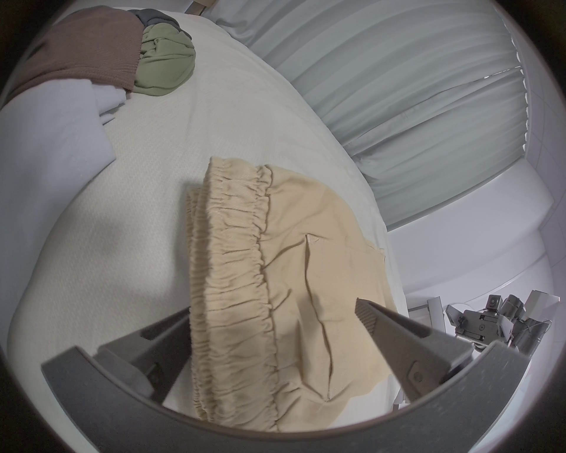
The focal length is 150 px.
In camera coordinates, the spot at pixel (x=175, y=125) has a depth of 10 centimetres.
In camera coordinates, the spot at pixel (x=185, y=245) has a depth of 8 centimetres.
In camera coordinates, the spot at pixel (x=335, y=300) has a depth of 12 centimetres.
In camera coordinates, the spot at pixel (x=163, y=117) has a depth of 9 centimetres.
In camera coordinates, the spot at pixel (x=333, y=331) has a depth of 9 centimetres.
